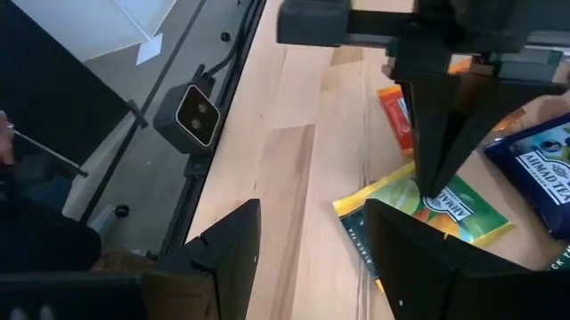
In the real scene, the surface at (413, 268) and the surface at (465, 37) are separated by 10.5 cm, point to point.
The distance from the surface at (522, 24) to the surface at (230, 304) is 14.5 cm.
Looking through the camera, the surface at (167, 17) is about 283.1 cm away.
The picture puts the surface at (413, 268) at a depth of 7.2 cm.
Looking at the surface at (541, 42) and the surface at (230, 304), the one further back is the surface at (541, 42).
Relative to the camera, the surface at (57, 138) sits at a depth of 159.6 cm.
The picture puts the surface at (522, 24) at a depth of 11.2 cm.
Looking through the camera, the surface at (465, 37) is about 12.3 cm away.
